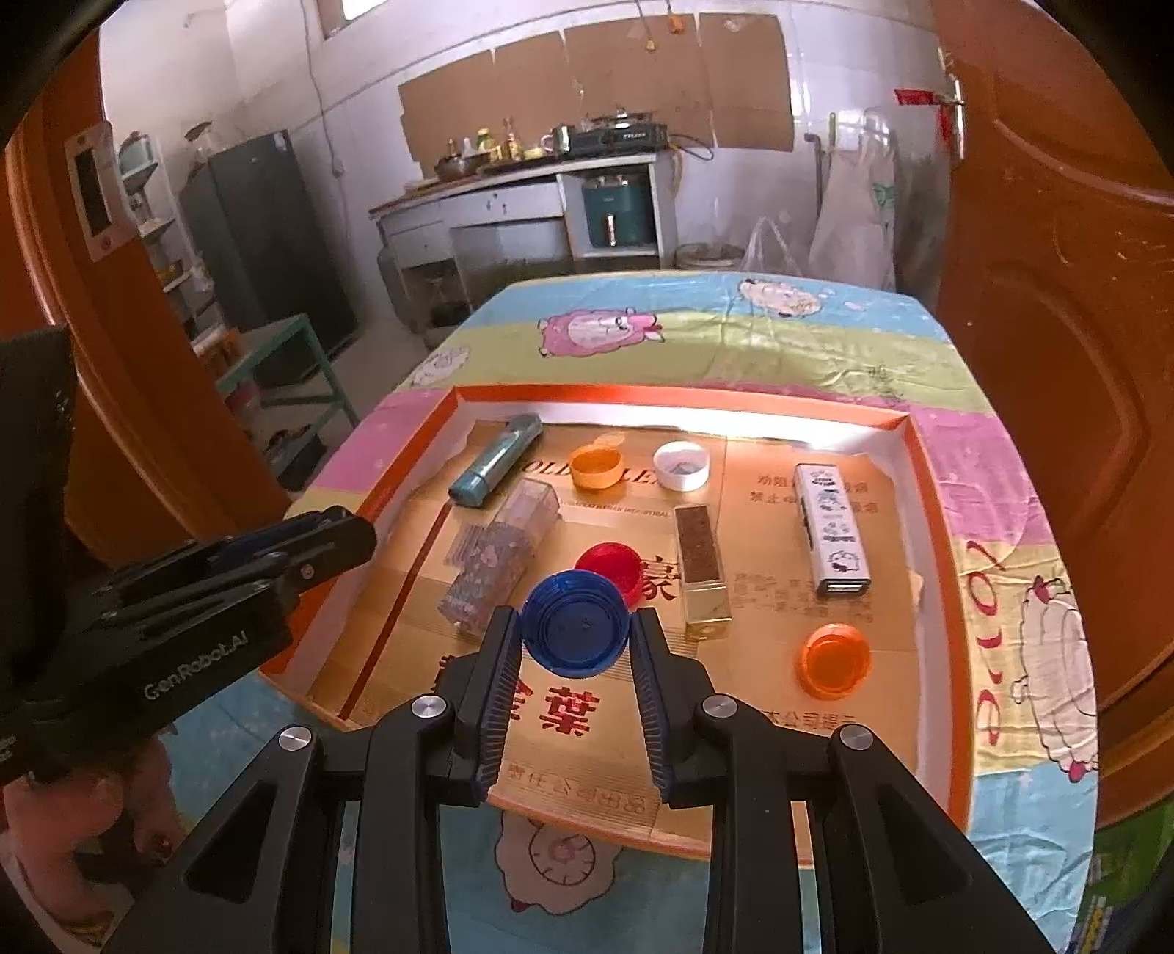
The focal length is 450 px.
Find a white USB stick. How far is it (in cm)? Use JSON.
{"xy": [830, 529], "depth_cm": 18.8}
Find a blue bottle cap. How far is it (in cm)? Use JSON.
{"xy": [577, 624], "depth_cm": 12.3}
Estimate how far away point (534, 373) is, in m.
0.366
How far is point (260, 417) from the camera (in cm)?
163.9
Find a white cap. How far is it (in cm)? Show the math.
Pixel: (680, 464)
Endpoints: (653, 466), (709, 466)
Size in the image = 709 - 653 = 56 px
Real size ≈ 3.1 cm
Depth = focal length · real size / size in the image = 450 · 3.1 / 56 = 24.9 cm
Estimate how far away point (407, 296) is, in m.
1.841
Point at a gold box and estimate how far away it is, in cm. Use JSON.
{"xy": [702, 561], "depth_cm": 18.2}
